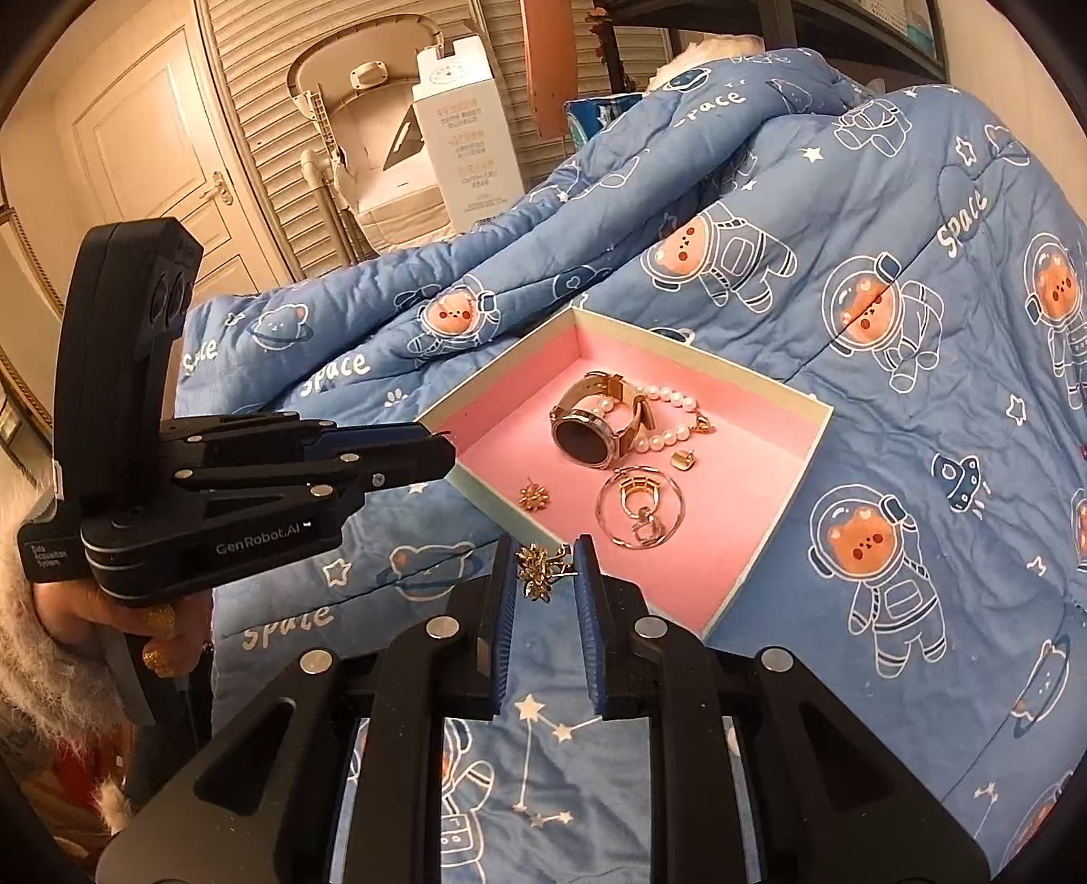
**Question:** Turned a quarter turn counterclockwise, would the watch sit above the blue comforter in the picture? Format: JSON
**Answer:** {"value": "no"}

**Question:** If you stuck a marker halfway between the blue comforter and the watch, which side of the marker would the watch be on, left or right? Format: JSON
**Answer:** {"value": "left"}

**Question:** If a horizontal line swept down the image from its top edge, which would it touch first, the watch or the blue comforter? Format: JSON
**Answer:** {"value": "the blue comforter"}

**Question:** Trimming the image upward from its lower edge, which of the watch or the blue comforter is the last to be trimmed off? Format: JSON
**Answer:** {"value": "the blue comforter"}

